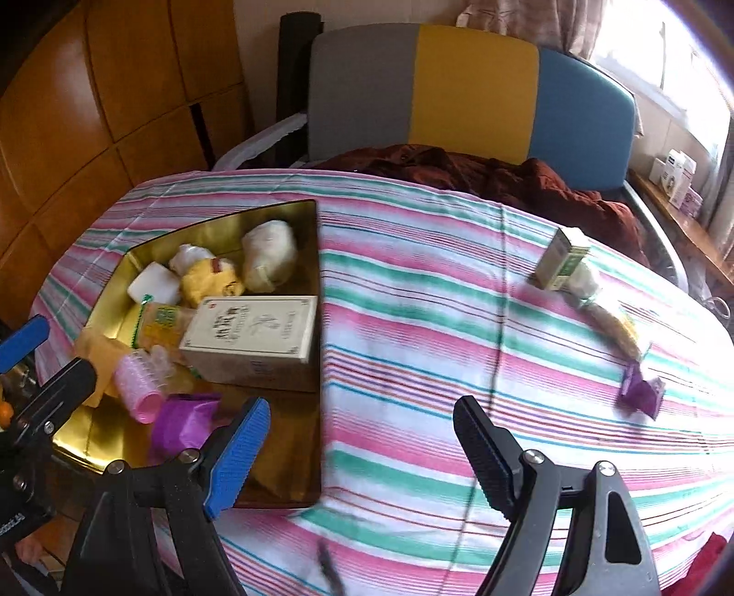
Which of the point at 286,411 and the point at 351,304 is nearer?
the point at 286,411

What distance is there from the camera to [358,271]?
0.28m

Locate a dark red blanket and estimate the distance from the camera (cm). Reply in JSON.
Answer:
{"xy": [504, 179], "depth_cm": 58.5}

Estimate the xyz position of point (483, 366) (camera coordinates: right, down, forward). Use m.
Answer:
(0.102, 0.039, 0.216)

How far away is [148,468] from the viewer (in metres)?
0.06

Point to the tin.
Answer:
(312, 256)

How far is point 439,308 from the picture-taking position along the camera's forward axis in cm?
25.2

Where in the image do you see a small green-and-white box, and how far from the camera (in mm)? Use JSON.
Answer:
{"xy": [562, 263], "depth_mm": 230}

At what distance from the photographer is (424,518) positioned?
0.490 feet

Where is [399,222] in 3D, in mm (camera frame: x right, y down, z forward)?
(48, -122, 335)

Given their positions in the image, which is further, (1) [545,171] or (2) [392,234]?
(1) [545,171]

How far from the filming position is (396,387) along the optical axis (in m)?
0.21

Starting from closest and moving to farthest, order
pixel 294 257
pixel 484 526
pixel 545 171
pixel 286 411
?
1. pixel 484 526
2. pixel 286 411
3. pixel 294 257
4. pixel 545 171

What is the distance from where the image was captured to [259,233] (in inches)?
10.29

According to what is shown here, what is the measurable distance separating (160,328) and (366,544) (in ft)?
0.81

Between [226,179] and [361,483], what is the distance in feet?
1.84

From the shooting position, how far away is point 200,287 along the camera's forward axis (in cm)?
22.3

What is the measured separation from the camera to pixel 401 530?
145mm

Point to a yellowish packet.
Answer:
[619, 330]

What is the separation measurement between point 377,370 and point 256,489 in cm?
13.2

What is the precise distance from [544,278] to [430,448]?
22.3cm
